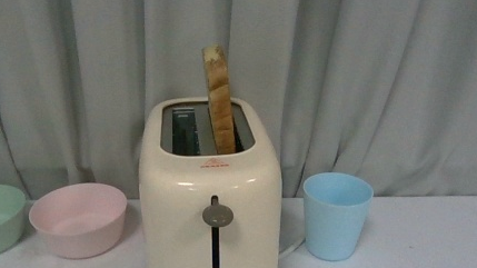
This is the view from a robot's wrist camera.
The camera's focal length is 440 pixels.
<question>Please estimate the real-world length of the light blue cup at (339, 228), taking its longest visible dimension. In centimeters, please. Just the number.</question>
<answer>10</answer>
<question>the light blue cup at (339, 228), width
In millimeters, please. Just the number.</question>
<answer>65</answer>
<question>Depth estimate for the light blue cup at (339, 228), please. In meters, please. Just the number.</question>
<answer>0.48</answer>
